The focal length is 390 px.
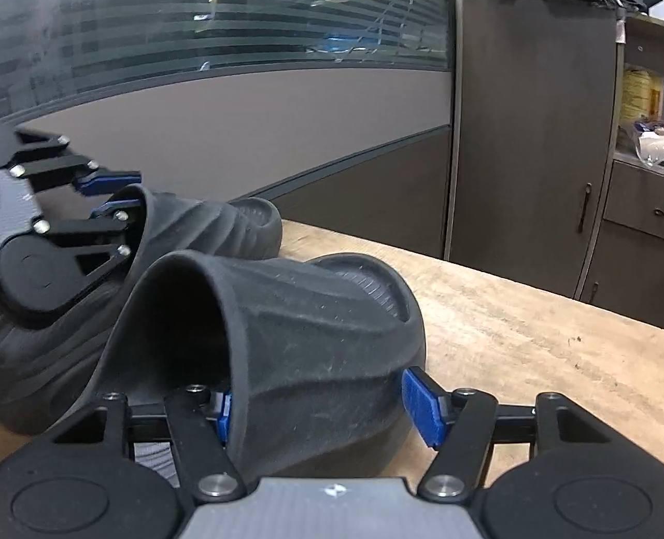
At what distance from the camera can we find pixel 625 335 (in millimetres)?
228

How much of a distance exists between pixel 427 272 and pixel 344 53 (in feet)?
1.27

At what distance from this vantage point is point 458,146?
37.81 inches

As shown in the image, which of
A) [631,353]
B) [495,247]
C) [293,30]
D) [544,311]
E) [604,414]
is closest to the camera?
[604,414]

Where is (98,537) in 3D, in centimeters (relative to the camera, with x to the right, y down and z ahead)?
(-3.3, 3.7, 3.7)

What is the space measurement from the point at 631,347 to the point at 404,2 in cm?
70.7

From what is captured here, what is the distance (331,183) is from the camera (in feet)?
1.82

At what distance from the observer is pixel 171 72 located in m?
0.32

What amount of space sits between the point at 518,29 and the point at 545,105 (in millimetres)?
198

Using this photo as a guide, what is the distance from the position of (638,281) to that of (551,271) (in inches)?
10.11

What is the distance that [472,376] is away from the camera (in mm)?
215

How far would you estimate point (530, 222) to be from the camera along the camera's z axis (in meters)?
0.91

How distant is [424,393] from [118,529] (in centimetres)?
8.9

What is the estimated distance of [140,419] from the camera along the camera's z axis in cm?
8.3

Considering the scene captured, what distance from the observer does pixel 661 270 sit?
71.7cm

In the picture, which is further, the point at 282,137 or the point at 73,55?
the point at 282,137

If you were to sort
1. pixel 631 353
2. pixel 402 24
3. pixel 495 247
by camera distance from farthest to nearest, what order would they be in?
pixel 495 247, pixel 402 24, pixel 631 353

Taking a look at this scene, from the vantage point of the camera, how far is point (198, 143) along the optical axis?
1.192ft

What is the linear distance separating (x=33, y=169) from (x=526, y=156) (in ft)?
3.17

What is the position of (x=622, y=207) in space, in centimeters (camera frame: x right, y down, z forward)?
(69.9, -15.7, 73.2)

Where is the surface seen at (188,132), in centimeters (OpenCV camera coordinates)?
(-14.2, -13.7, 34.9)

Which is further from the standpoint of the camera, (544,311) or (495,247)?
(495,247)

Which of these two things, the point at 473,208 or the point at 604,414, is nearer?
the point at 604,414
